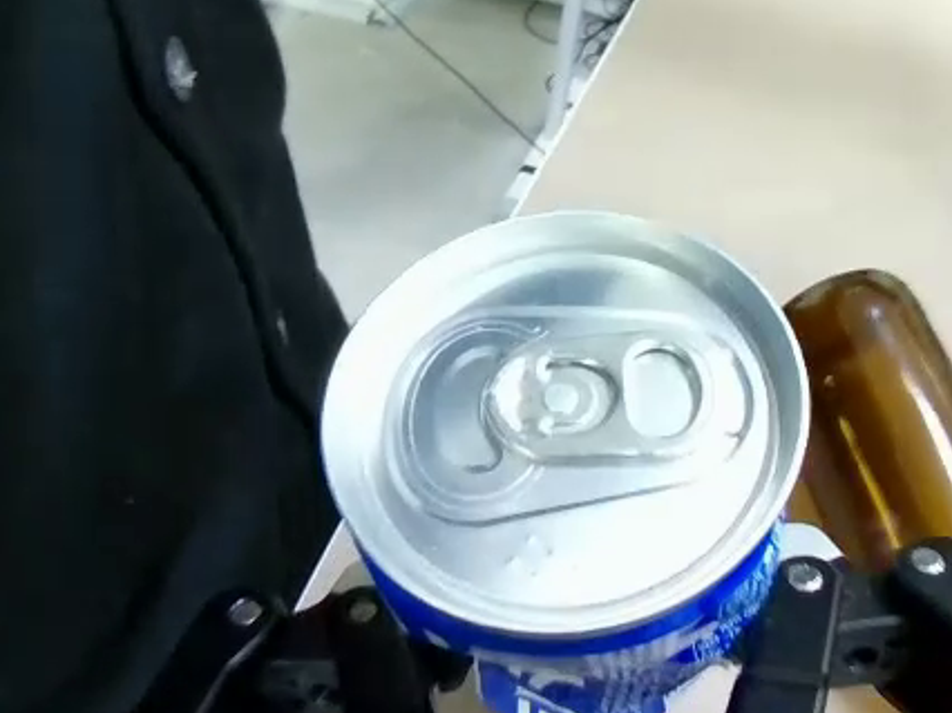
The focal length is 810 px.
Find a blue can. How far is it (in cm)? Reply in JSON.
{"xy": [568, 412], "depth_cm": 9.9}
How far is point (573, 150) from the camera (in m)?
0.32
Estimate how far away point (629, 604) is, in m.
0.09
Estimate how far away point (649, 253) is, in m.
0.11
